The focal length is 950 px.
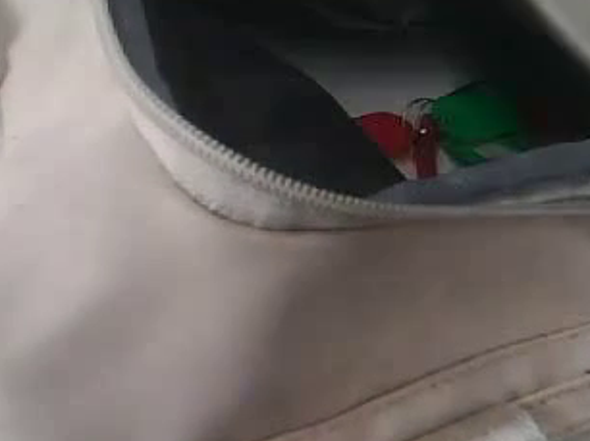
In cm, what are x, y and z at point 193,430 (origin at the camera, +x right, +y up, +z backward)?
(-1.8, -3.7, -16.6)

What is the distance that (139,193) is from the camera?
16.4 cm

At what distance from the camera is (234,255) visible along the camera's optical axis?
0.163 metres

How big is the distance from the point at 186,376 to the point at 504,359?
0.236 feet

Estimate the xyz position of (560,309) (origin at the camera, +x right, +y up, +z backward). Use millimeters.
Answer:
(57, -19, -208)

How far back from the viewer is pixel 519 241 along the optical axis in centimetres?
19.8

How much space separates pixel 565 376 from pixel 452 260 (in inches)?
1.56

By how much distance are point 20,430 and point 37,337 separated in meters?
0.016

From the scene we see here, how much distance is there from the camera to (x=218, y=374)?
16.5 cm

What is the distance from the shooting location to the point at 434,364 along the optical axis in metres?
0.195

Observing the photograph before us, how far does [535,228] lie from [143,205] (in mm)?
83

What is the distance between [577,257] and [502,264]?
0.020 m

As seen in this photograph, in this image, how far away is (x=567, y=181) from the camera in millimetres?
197

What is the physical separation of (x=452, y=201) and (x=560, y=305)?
0.147 ft

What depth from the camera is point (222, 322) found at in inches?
6.46

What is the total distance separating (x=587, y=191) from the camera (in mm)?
199

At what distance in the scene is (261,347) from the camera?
167mm

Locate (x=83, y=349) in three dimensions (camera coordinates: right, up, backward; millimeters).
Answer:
(-36, -22, -160)
